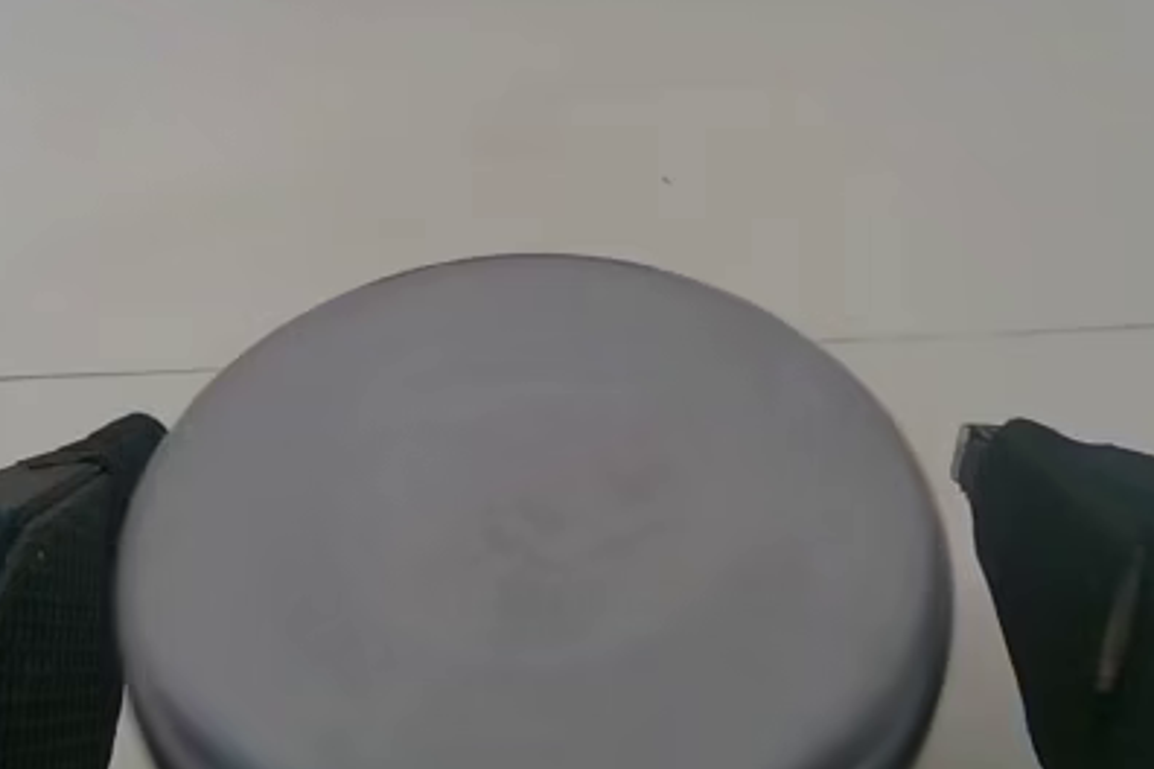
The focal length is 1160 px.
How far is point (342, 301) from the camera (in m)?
0.08
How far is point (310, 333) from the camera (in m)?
0.07
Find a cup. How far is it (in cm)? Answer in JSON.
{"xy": [531, 624], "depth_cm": 6.2}
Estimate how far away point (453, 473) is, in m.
0.07
